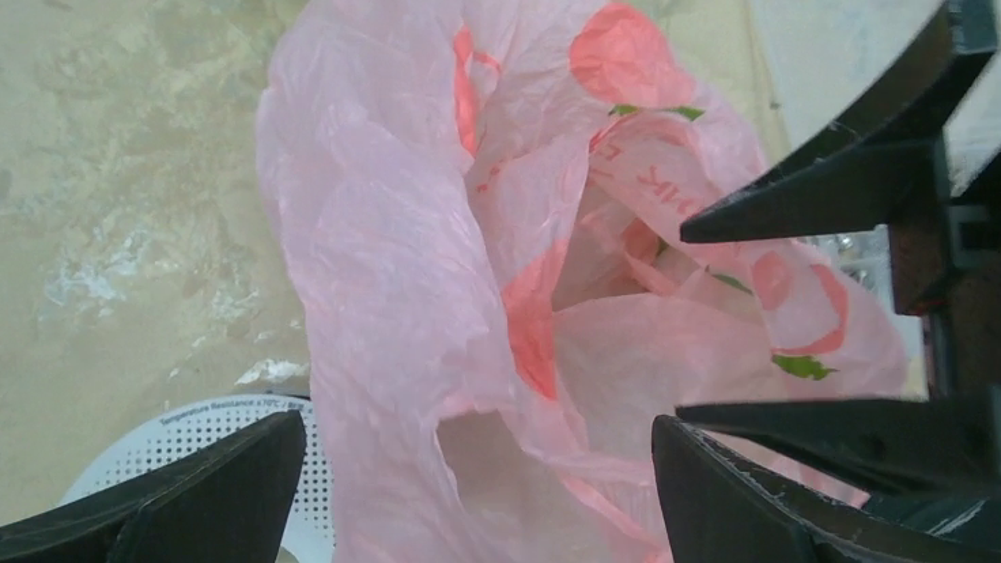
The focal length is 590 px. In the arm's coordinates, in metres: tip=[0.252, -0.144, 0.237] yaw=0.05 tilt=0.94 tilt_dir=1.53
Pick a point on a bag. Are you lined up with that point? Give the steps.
Bag: at (495, 142)
Spot straight below the gripper: (447, 403)
Gap right in the picture ≈ 0.020 m
Gap up in the picture ≈ 0.131 m
Picture right, in the arm's axes = (cos(yaw), sin(yaw)) = (cos(0.05), sin(0.05)) = (0.999, 0.050)
Picture up, in the arm's axes = (-sin(yaw), cos(yaw)) = (-0.050, 0.999)
Move = gap right × picture right + gap up × picture up = 0.020 × (0.999, 0.050) + 0.131 × (-0.050, 0.999) = (0.013, 0.132) m
Goal = tip + move = (0.252, -0.144) + (0.013, 0.132) = (0.265, -0.012) m
Distance to move = √(0.013² + 0.132²) = 0.133 m
Lined up (within 0.02 m)? 0.133 ≥ 0.02, so no
